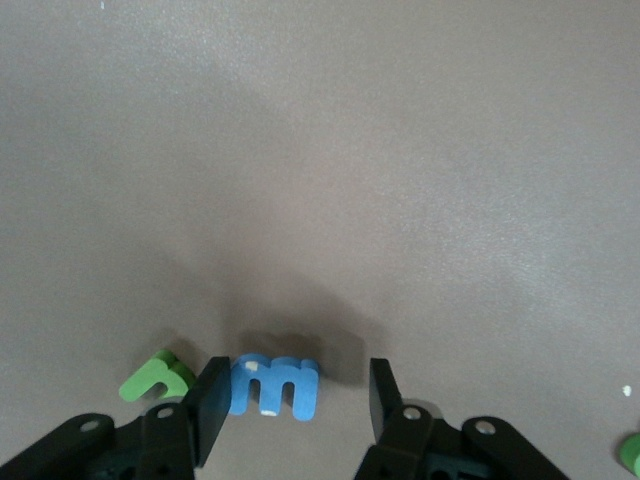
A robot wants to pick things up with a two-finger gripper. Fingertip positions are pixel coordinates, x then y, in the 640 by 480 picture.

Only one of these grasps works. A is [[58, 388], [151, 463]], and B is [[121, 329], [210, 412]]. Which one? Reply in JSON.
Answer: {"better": "B", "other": "misses"}

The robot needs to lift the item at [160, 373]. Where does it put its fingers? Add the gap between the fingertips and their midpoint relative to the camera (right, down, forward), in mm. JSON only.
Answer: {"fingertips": [[143, 318], [178, 422]], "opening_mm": 47, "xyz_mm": [-66, 52, 158]}

